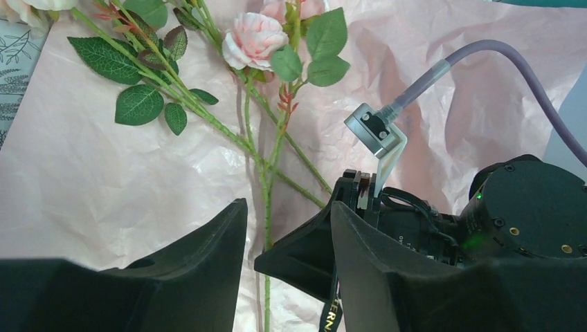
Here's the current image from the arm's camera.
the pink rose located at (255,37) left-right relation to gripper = left
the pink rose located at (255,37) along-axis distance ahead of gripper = 168 mm
